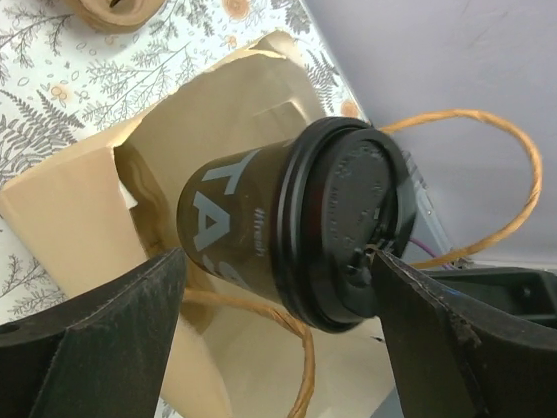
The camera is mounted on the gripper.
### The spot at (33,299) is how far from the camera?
35.2 centimeters.

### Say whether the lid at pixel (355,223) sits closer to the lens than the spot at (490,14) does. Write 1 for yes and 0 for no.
1

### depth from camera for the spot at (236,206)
16.7 centimeters.

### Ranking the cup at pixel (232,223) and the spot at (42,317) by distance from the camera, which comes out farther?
The cup at pixel (232,223).

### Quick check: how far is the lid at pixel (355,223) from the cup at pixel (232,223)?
5.2 centimeters.

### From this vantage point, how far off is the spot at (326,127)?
15.0 centimeters.

